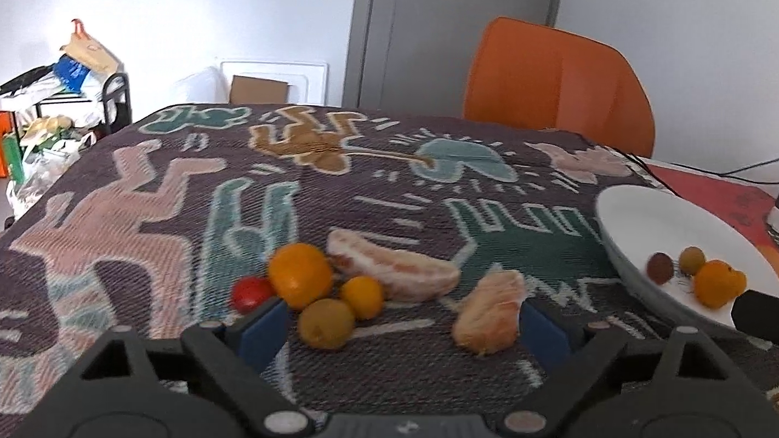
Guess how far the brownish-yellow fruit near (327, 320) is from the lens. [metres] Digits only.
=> 0.190
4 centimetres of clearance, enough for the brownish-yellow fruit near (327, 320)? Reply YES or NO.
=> YES
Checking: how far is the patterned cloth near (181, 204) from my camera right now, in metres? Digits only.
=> 0.276
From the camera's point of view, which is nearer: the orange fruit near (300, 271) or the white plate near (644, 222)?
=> orange fruit
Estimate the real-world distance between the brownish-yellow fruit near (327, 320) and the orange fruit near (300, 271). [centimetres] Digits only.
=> 3.2
